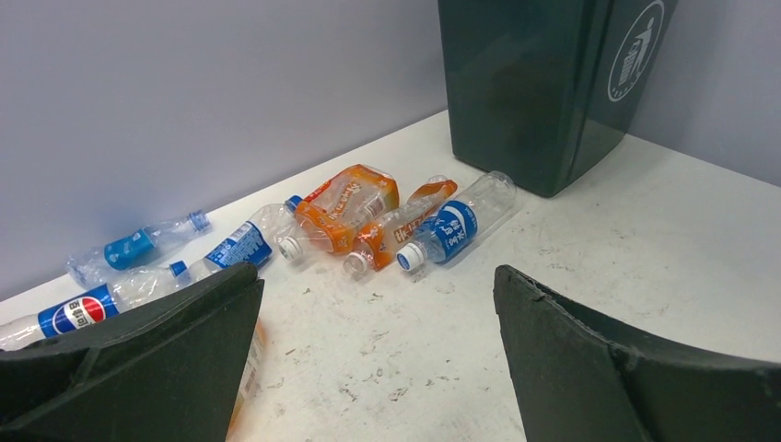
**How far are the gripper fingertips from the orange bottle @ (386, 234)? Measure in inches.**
The separation between the fingertips and the orange bottle @ (386, 234) measures 15.4 in.

